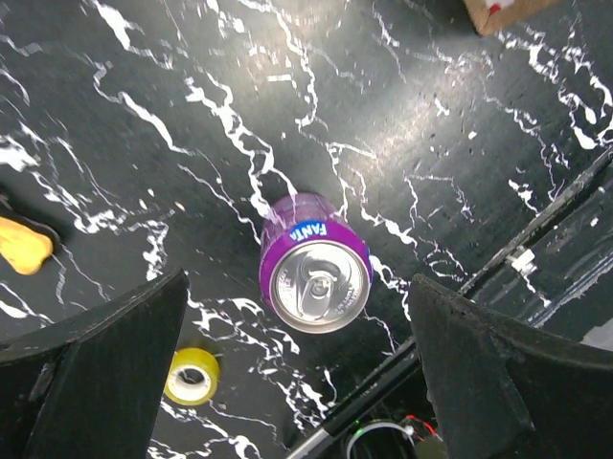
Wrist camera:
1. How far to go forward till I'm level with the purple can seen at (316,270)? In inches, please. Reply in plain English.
Roughly 1.2 inches ahead of the tips.
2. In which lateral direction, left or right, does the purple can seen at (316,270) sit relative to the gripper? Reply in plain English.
For the purple can seen at (316,270), it's right.
